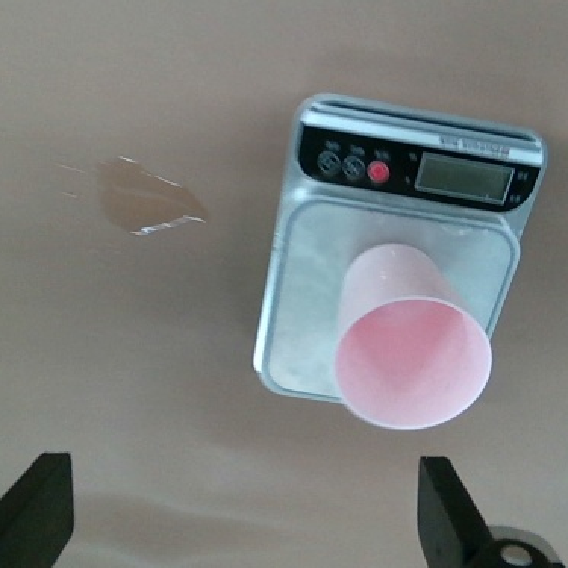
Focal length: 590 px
A person stands in front of the camera, facing it. Which of their hands, right or left, is farther from the scale at (379,173)?
Answer: Right
Which way should the scale at (379,173) slide to get farther from the centre of the photo, right or left?
Answer: Right
After flipping this image so left swaps with right, is the small wet brown spill at (144,203) on the right or left?
Answer: Right
